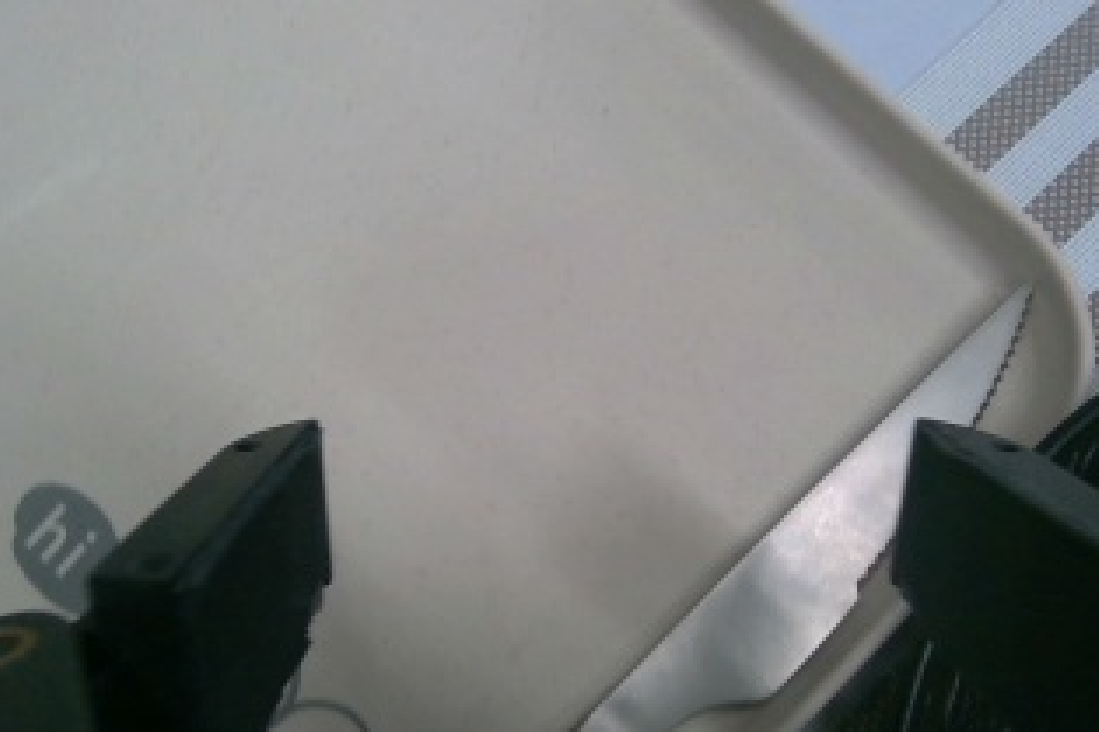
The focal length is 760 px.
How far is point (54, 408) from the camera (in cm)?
15.5
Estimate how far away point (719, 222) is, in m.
0.16
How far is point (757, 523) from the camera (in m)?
0.15
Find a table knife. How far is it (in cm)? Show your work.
Position in the image: (754, 632)
Edges: (742, 556), (822, 635)
Size in the image = √((822 − 742)² + (635 − 556)²) = 112 px
Physical size ≈ 2.0 cm
Distance from the camera = focal length × physical size ÷ size in the image = 760 × 2.0 ÷ 112 = 13.6 cm
